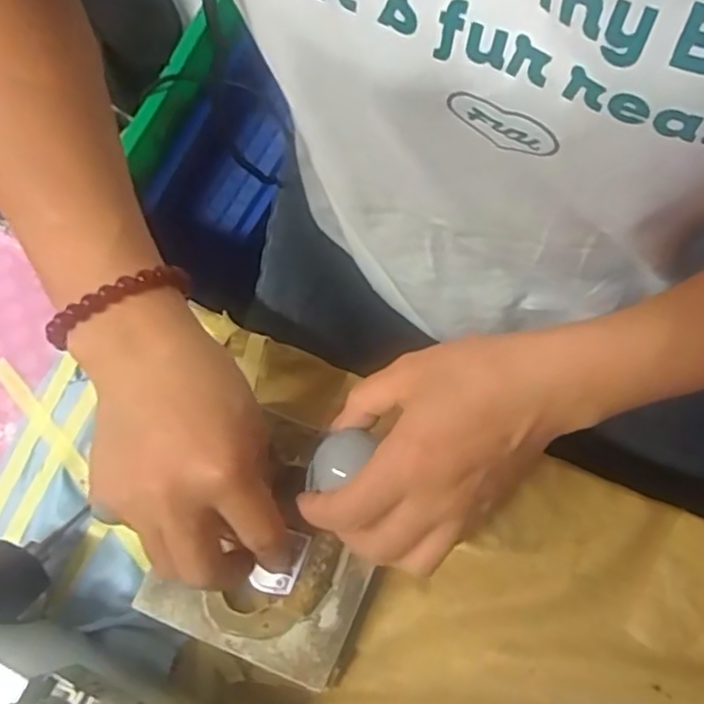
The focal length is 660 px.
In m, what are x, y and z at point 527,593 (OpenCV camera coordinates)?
(0.091, 0.126, 0.327)

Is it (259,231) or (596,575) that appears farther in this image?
(259,231)

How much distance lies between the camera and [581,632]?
0.32m

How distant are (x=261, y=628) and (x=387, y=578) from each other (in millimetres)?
69

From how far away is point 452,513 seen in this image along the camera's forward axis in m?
0.27

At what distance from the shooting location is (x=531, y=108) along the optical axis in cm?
21.0

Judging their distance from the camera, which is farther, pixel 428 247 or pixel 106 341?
pixel 428 247

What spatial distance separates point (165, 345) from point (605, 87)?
0.19 m

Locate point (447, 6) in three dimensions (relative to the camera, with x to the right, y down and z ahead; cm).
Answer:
(2.9, -10.1, 19.8)

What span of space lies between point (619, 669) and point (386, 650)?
120mm

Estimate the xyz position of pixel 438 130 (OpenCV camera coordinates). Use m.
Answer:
(0.033, -0.082, 0.251)

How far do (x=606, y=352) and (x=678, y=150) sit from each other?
8.7 cm

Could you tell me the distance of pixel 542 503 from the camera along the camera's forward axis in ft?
1.13

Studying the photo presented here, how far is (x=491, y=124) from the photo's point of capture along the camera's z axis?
0.758 ft

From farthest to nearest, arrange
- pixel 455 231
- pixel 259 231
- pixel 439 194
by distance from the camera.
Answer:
pixel 259 231 → pixel 455 231 → pixel 439 194

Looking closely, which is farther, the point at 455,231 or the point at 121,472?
the point at 455,231

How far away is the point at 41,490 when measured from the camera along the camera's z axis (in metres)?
0.38

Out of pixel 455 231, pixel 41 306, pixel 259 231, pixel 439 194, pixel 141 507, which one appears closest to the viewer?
pixel 141 507

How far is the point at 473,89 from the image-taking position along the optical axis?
216 millimetres

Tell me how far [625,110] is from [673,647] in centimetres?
26.8

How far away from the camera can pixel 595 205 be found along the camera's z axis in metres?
0.25

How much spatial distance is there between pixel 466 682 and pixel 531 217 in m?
0.23

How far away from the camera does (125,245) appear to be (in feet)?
0.96
